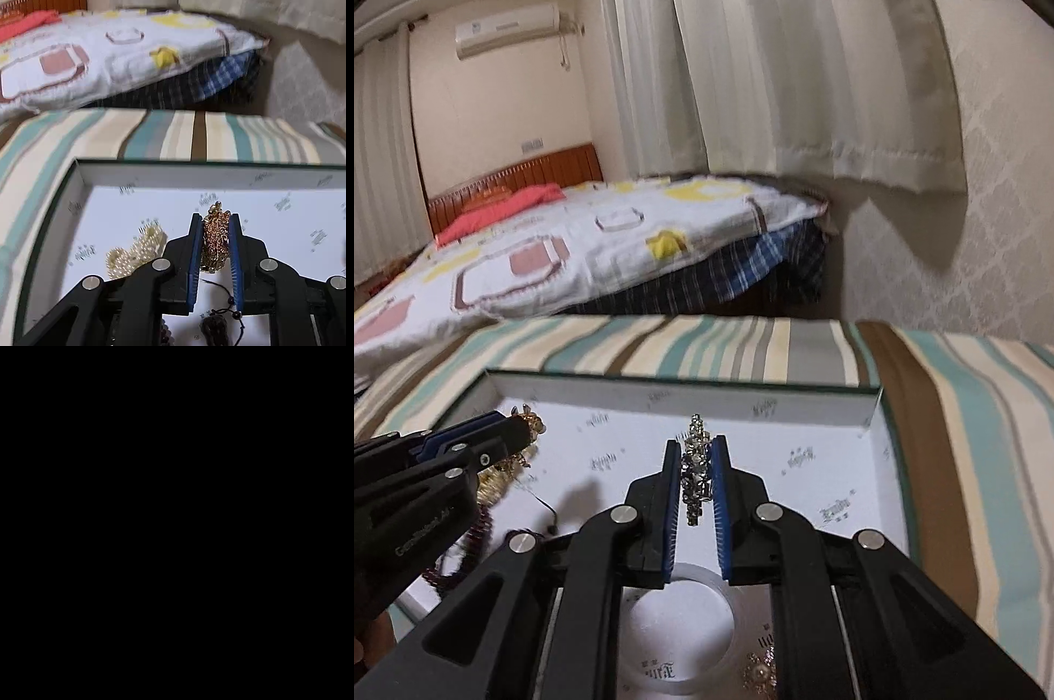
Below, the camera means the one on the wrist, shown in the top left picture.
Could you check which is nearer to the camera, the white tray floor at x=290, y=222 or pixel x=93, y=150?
the white tray floor at x=290, y=222

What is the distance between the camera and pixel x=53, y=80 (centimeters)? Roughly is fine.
44 centimeters

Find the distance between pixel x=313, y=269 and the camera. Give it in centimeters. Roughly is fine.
15 centimeters

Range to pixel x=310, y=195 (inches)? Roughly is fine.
8 inches

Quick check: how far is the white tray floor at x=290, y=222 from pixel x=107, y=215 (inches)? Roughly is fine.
6 inches

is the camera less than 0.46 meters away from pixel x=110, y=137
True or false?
true

